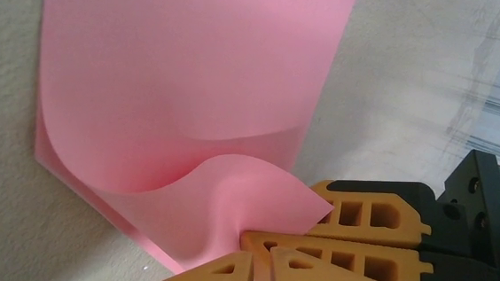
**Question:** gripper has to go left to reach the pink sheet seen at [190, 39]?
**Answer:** yes

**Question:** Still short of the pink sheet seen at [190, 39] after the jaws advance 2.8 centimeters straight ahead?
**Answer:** no

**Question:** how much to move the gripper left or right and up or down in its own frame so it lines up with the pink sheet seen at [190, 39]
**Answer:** 1.7 centimeters left, 5.6 centimeters up

